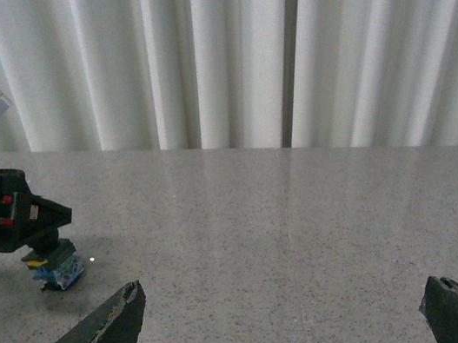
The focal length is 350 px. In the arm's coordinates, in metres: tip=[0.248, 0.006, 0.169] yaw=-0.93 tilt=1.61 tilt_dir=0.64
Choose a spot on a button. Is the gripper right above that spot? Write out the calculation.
Button: pixel (56, 266)
Where the gripper would land: below the image
Error right in the image ≈ -0.182 m
Error up in the image ≈ 0.171 m
Image right, in the arm's axes = (cos(yaw), sin(yaw)) = (cos(-0.93), sin(-0.93)) = (0.598, -0.802)
Image up, in the arm's axes = (-sin(yaw), cos(yaw)) = (0.802, 0.598)
Move = error right × image right + error up × image up = -0.182 × (0.598, -0.802) + 0.171 × (0.802, 0.598) = (0.028, 0.248) m
Target = tip + move = (0.248, 0.006) + (0.028, 0.248) = (0.276, 0.254) m
Distance to move = √(0.028² + 0.248²) = 0.250 m
Lined up (within 0.02 m)? 0.250 ≥ 0.02, so no
